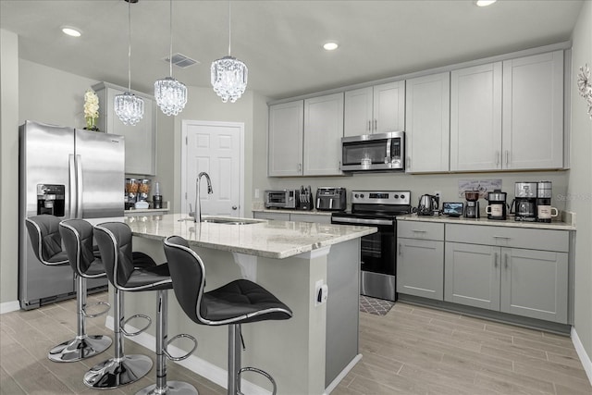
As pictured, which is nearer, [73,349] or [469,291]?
[73,349]

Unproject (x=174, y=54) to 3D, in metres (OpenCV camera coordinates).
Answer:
(-1.26, -1.48, 3.41)

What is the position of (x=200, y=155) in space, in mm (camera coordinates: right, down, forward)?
(-1326, -577, 4574)

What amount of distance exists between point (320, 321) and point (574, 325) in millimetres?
2237

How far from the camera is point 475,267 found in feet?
10.00

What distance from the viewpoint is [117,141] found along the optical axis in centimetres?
377

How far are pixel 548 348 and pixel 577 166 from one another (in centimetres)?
140

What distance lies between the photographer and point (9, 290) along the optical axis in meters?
3.11

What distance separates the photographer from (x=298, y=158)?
4.67 m

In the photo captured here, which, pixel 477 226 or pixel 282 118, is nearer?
pixel 477 226

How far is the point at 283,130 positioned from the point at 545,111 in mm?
3054

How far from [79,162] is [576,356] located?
15.1 ft

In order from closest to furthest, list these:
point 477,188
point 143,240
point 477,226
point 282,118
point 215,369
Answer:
1. point 215,369
2. point 143,240
3. point 477,226
4. point 477,188
5. point 282,118

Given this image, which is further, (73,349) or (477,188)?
(477,188)

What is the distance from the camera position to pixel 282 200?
15.5ft

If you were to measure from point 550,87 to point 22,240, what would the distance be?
5.11 meters

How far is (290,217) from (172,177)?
5.58ft

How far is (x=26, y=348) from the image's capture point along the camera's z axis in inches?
93.2

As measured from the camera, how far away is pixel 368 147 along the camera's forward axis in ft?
13.2

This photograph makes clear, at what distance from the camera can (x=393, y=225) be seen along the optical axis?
3.48 metres

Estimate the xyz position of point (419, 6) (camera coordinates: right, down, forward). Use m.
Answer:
(0.93, -1.45, 2.50)

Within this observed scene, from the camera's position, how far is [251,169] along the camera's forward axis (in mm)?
4711

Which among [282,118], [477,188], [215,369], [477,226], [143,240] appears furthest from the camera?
[282,118]
